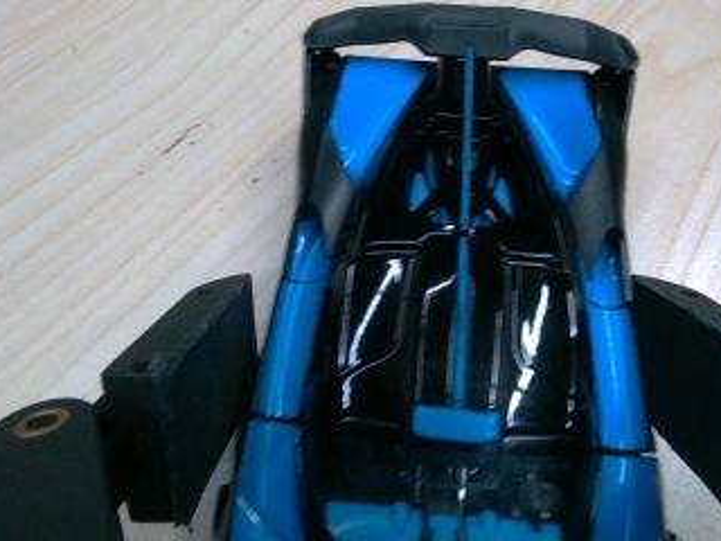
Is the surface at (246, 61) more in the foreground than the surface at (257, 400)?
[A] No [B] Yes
[A] No

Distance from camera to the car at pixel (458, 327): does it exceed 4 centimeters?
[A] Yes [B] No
[A] Yes

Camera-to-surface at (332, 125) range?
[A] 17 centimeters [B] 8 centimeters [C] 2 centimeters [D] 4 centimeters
[B] 8 centimeters

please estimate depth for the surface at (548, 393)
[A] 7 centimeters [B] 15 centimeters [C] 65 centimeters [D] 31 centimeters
[A] 7 centimeters

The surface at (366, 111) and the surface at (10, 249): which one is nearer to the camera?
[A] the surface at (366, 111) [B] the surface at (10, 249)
[A] the surface at (366, 111)

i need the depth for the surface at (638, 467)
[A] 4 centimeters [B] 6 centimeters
[B] 6 centimeters

